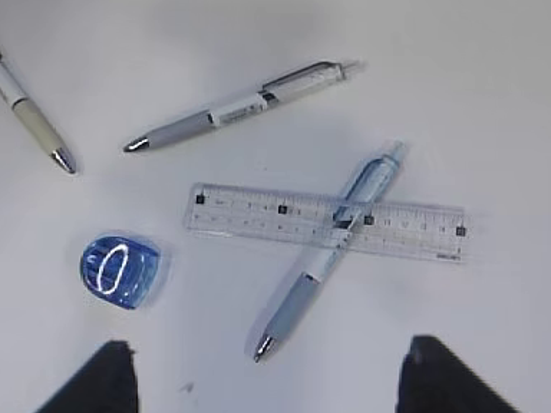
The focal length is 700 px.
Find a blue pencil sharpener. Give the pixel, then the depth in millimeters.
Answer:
[119,270], 390 millimeters

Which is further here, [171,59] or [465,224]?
[171,59]

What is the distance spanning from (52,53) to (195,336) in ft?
0.646

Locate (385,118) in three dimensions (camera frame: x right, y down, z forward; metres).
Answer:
(0.065, -0.052, 0.416)

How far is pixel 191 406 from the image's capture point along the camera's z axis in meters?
0.390

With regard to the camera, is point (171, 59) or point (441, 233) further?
point (171, 59)

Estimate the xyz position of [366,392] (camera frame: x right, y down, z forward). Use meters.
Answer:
(0.050, 0.102, 0.385)

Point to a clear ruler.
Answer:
(325, 221)

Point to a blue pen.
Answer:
(327, 254)

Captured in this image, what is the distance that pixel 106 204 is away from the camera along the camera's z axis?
417 millimetres

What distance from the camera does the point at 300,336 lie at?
1.290ft

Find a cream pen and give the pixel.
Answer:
[2,82]

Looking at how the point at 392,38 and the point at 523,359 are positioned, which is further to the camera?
the point at 392,38

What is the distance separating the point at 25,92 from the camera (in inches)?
17.09

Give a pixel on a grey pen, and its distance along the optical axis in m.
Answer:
(240,108), 0.413 m

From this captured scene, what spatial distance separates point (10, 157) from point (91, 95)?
0.200ft

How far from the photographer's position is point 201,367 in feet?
1.293

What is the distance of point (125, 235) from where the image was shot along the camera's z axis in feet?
1.351

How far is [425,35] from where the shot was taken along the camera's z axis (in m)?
0.424

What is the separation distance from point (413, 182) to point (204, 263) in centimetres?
13.0

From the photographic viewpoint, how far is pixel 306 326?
1.293 feet

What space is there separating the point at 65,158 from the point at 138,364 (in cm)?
12.9
